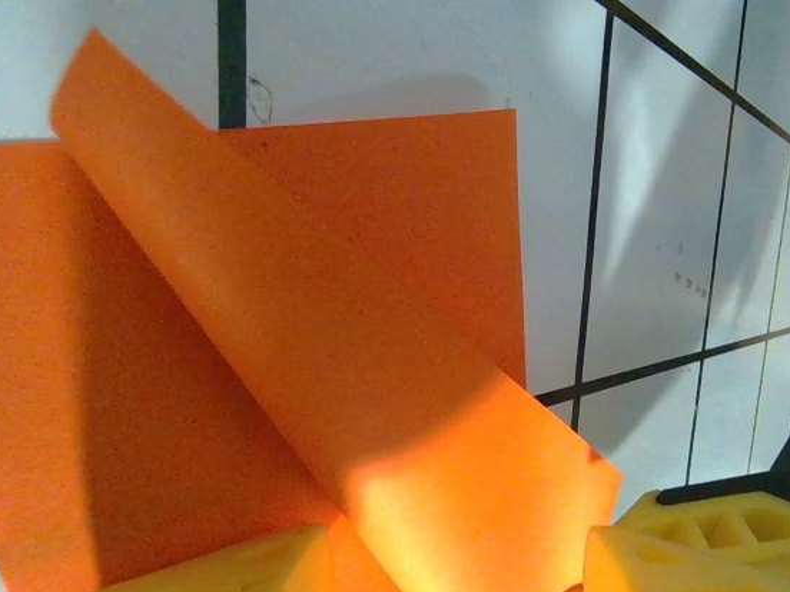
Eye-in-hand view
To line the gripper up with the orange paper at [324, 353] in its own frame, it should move 2 centimetres to the left and 3 centimetres up.
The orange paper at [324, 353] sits 4 centimetres from the gripper's fingertips.
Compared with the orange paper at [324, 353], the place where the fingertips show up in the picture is lower.
